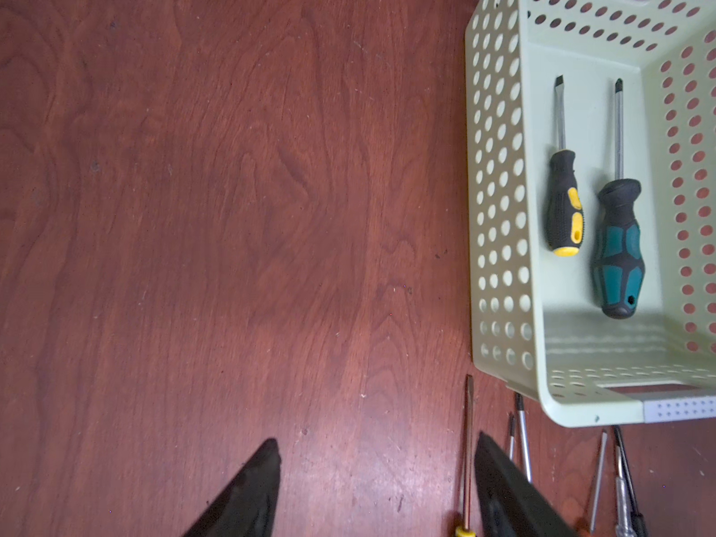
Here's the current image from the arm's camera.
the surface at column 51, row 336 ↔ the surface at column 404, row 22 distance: 33 cm
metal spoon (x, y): not in frame
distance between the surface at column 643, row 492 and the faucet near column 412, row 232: no faucet in this image
